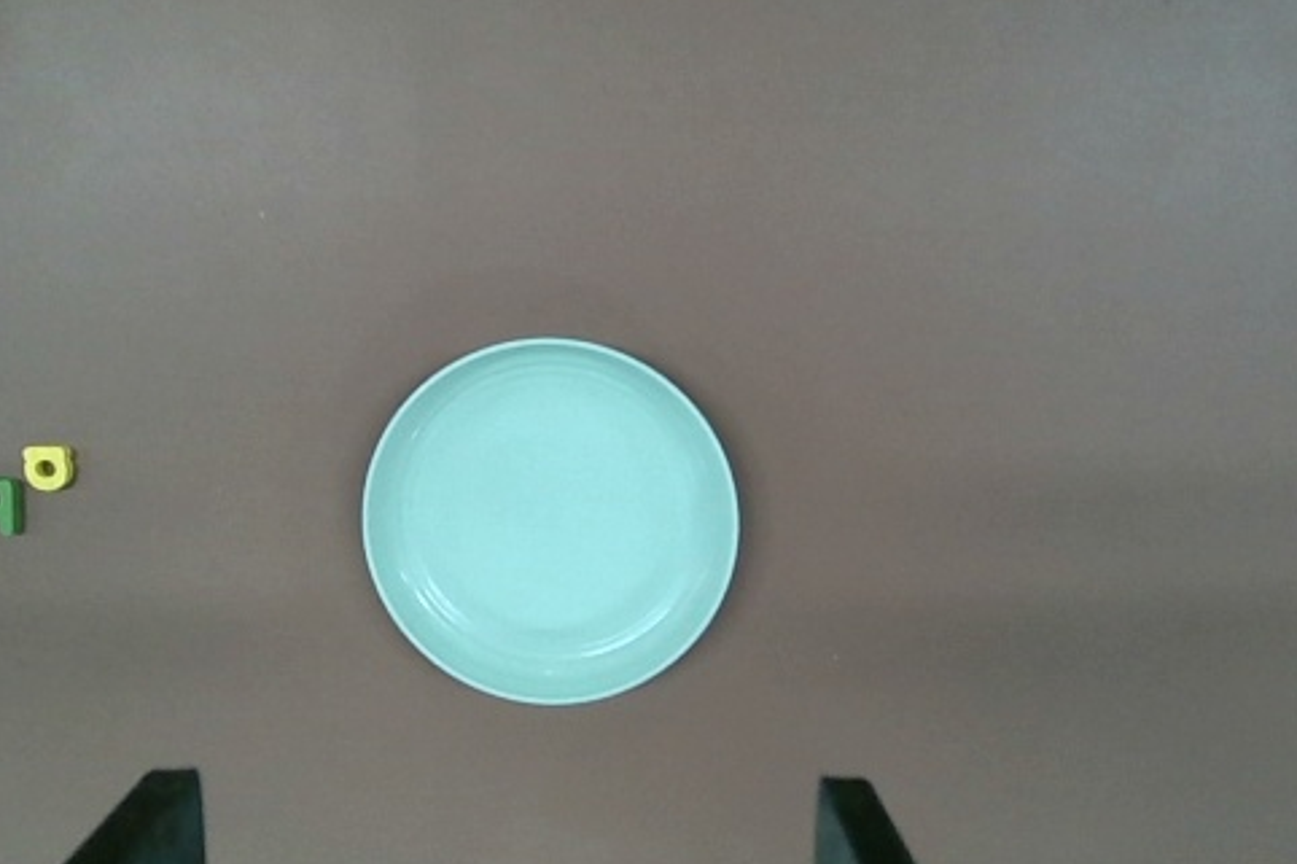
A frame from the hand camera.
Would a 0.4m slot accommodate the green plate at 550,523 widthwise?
yes

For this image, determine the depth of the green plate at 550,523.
56.8cm, roughly.

